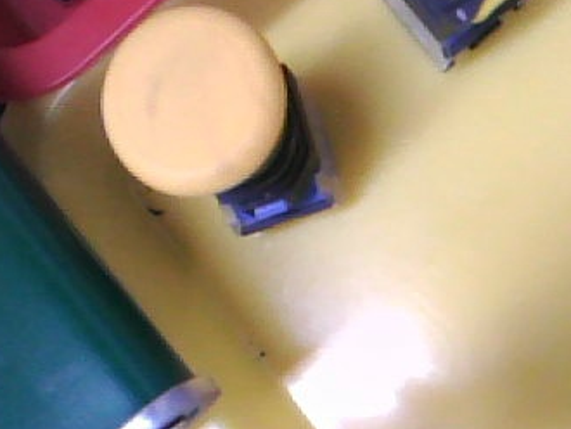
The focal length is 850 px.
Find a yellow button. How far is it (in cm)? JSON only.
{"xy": [196, 87], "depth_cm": 17.5}
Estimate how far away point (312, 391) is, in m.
0.245
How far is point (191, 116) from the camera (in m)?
0.175
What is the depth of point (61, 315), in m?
0.186
